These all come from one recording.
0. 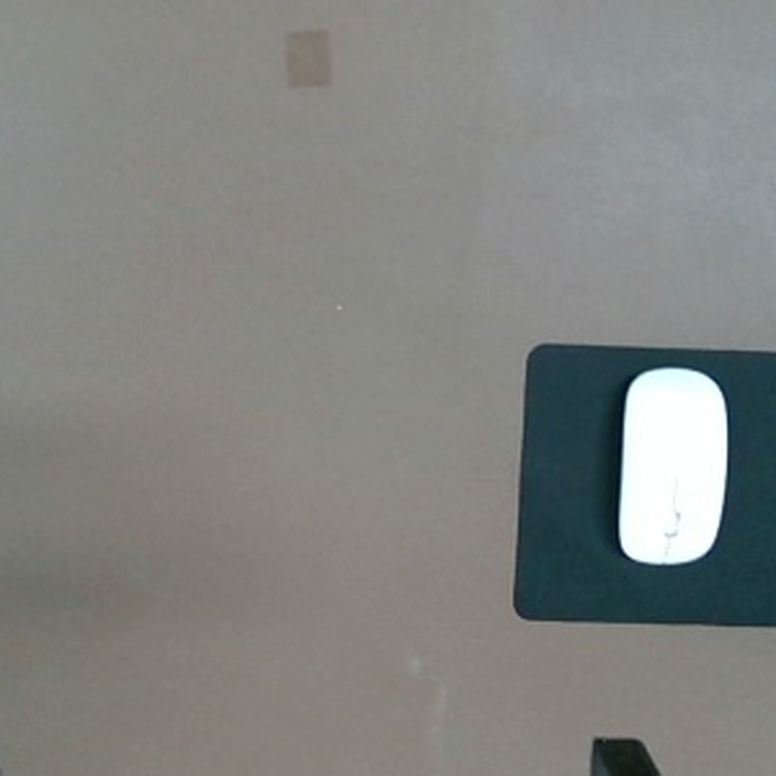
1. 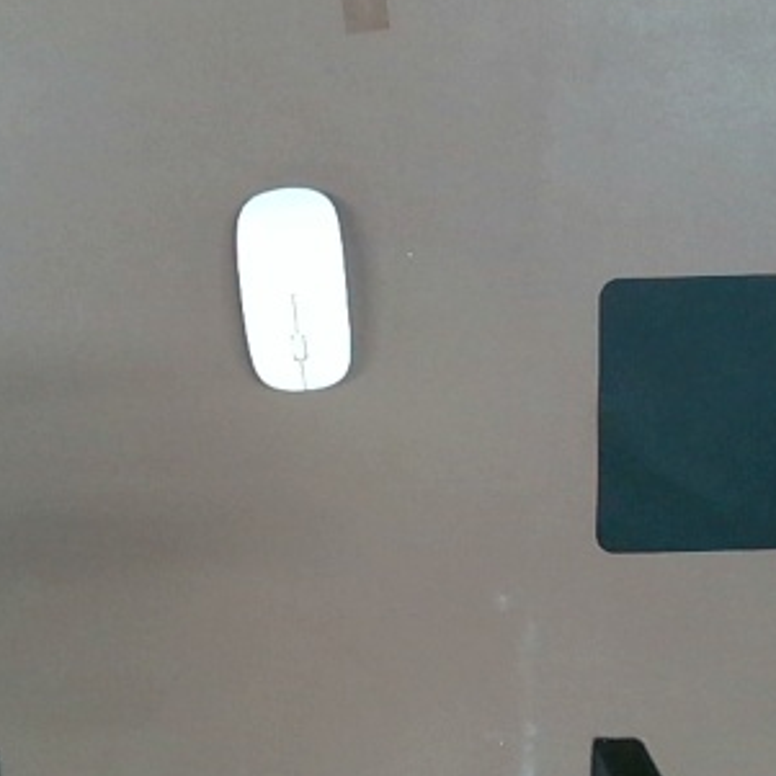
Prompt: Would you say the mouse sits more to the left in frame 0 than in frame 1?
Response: no

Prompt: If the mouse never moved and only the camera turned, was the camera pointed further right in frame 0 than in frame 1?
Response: no

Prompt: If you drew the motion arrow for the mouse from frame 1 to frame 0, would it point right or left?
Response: right

